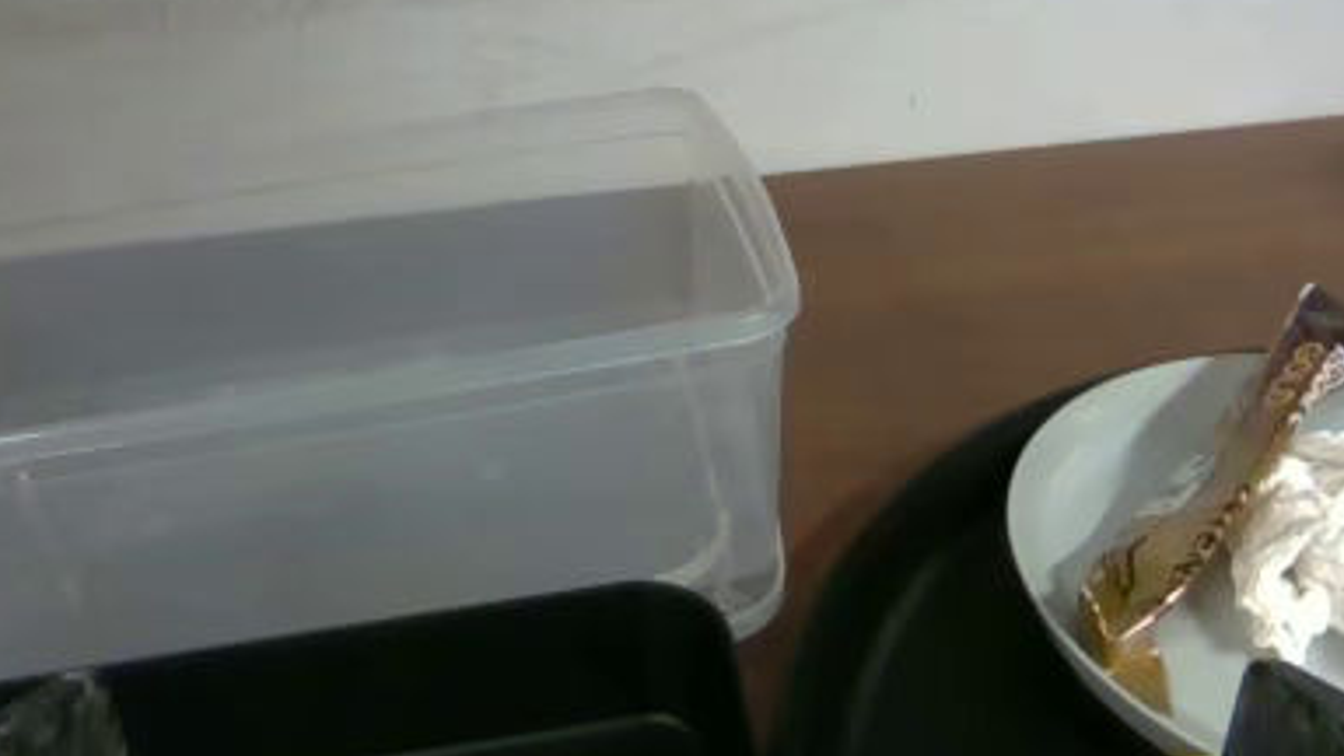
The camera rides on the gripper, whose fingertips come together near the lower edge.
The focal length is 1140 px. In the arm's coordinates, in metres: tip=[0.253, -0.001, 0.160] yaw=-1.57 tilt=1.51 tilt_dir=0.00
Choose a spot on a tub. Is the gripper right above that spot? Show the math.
Tub: pixel (264, 397)
Spot straight below the gripper: below the picture
Error right in the picture ≈ -0.109 m
Error up in the picture ≈ 0.169 m
Picture right, in the arm's axes = (cos(yaw), sin(yaw)) = (cos(-1.57), sin(-1.57)) = (0.001, -1.000)
Picture up, in the arm's axes = (-sin(yaw), cos(yaw)) = (1.000, 0.001)
Move = error right × picture right + error up × picture up = -0.109 × (0.001, -1.000) + 0.169 × (1.000, 0.001) = (0.169, 0.109) m
Goal = tip + move = (0.253, -0.001) + (0.169, 0.109) = (0.422, 0.108) m
Distance to move = √(0.169² + 0.109²) = 0.201 m
Lined up (within 0.02 m)? 0.201 ≥ 0.02, so no
